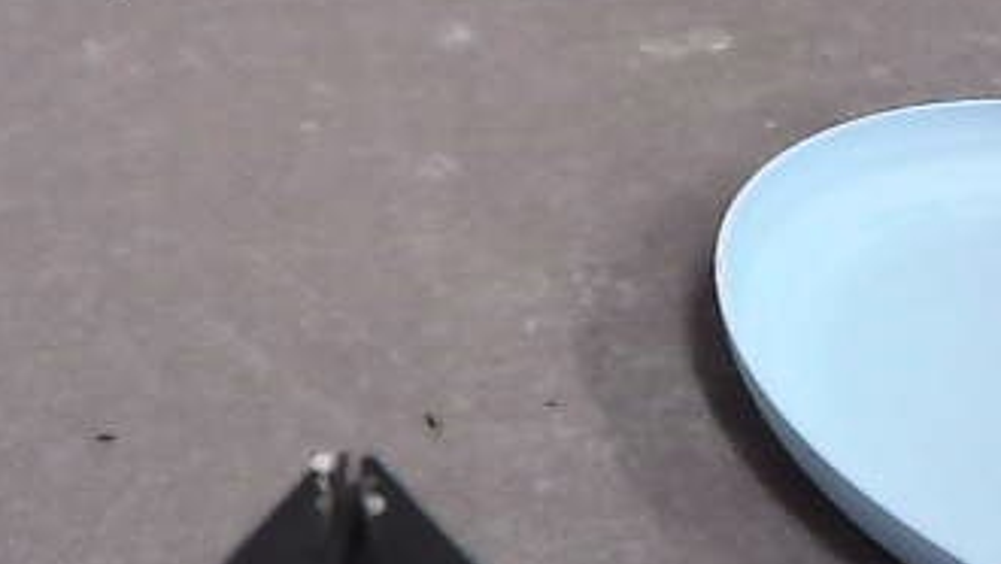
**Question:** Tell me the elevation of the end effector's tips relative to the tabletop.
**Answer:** 11.6 cm

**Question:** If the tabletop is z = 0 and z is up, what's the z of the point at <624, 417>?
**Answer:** 0.0 cm

